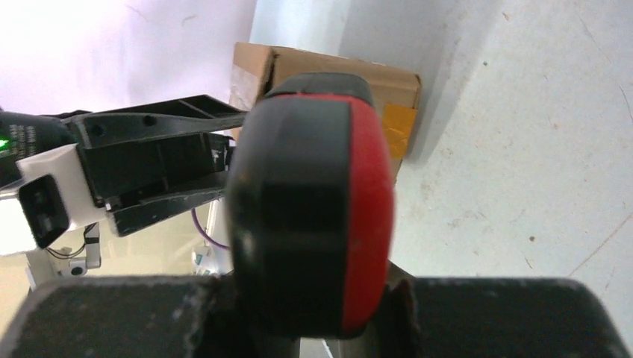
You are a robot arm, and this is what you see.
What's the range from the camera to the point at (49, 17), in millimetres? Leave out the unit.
576
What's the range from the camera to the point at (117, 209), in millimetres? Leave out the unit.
234
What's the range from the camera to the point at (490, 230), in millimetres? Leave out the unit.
224
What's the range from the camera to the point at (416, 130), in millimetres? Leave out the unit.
283
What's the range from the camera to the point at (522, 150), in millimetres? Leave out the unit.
205
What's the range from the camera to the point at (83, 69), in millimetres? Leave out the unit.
641
